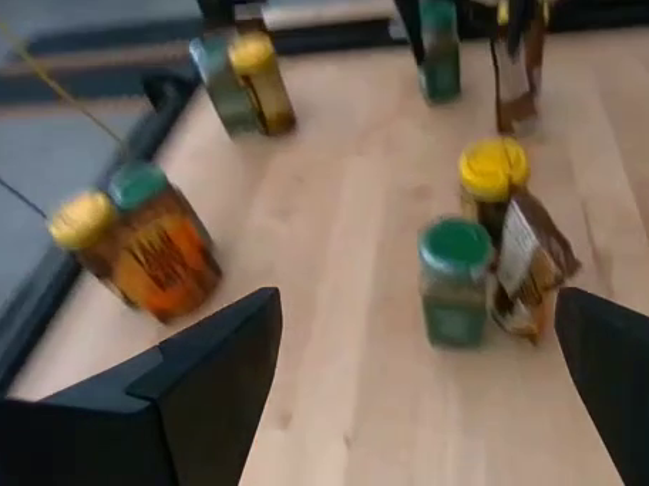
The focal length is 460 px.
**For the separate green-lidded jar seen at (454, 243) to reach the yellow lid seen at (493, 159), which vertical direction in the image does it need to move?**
Up.

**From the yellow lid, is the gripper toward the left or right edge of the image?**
Left.

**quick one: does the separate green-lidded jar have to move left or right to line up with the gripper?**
Left.

